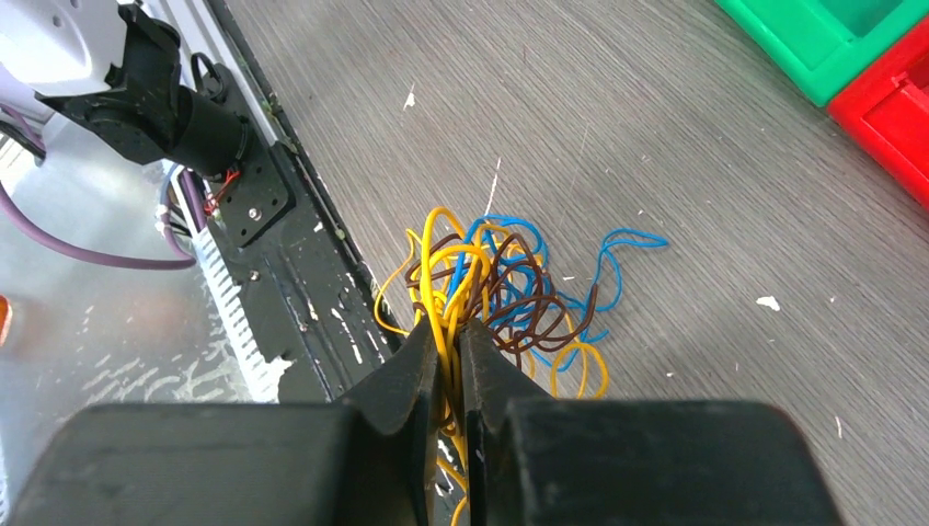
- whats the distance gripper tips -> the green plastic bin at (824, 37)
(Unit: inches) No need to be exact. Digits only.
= 9
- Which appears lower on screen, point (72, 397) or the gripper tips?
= point (72, 397)
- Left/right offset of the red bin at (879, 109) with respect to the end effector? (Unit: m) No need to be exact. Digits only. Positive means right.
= +0.19
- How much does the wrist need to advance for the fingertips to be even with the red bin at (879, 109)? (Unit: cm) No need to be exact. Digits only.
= 11
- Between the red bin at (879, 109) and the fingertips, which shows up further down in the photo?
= the fingertips
